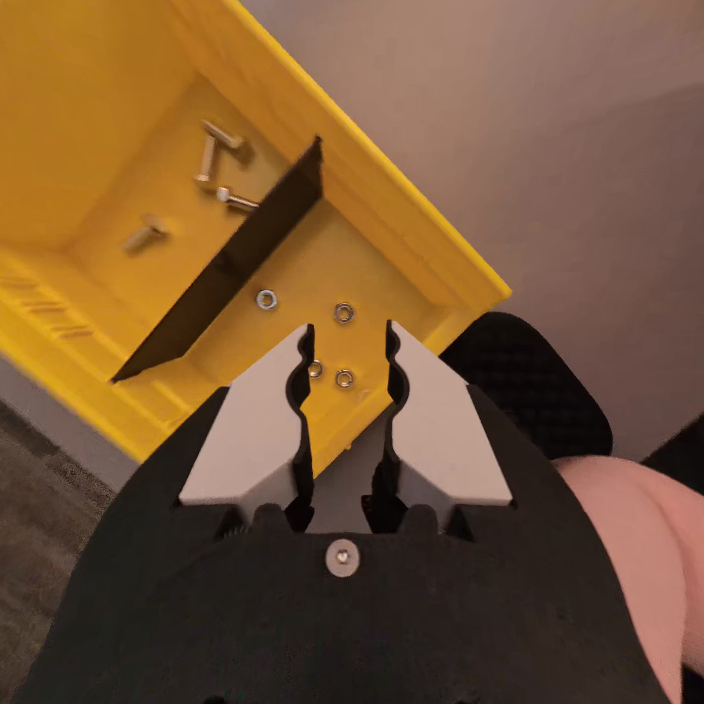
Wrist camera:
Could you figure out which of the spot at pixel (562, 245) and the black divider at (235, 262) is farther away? The spot at pixel (562, 245)
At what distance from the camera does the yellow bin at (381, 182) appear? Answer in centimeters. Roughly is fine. 16 cm
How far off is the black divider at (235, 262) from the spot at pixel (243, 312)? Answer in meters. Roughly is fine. 0.06 m
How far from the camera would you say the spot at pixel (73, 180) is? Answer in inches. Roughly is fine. 9 in
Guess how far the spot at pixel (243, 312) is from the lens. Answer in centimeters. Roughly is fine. 26 cm
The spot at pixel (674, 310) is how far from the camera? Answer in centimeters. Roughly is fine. 26 cm
